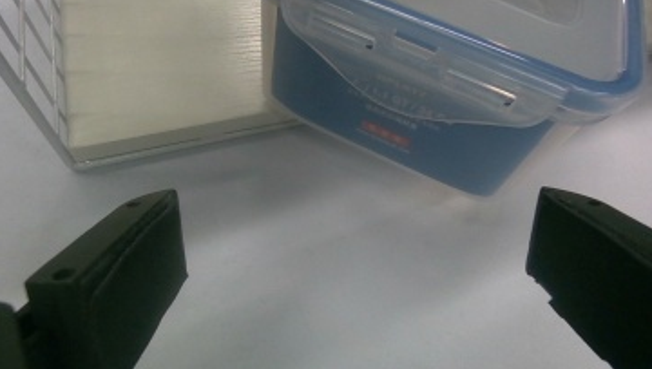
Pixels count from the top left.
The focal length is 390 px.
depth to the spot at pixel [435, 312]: 15 cm
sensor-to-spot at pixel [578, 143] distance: 21 cm
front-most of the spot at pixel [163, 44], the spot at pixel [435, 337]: the spot at pixel [435, 337]
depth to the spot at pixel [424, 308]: 15 cm
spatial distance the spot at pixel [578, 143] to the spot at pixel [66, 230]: 25 cm
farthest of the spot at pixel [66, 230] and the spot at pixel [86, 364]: the spot at pixel [66, 230]
